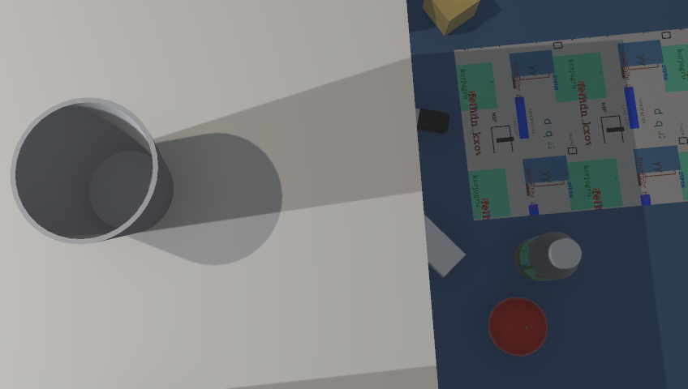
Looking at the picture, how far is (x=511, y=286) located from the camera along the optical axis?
797 millimetres

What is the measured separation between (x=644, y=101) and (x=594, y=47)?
8.8 cm

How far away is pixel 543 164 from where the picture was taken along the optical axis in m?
0.82

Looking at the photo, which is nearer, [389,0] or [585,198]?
[389,0]

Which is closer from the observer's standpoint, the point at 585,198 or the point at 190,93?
the point at 190,93

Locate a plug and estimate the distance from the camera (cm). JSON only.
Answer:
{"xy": [432, 121], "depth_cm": 81.0}

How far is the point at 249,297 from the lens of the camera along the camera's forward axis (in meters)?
0.47

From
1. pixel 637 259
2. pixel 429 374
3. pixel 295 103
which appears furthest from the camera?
pixel 637 259

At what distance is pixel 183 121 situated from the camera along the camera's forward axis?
0.49 metres

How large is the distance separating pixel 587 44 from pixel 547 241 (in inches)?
11.02

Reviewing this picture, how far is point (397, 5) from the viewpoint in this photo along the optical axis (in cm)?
49.4

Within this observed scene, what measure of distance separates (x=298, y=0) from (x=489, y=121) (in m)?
0.39

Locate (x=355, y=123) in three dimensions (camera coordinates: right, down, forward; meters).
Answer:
(0.008, -0.050, 0.482)

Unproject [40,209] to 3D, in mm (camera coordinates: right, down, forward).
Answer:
(-182, 9, 413)

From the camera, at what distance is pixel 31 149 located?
412 millimetres

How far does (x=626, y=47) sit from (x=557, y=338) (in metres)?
0.36

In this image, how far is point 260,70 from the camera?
0.49 m

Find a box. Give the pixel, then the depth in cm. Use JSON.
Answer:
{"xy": [440, 249], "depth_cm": 78.2}

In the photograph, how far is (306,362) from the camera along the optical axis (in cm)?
46.0
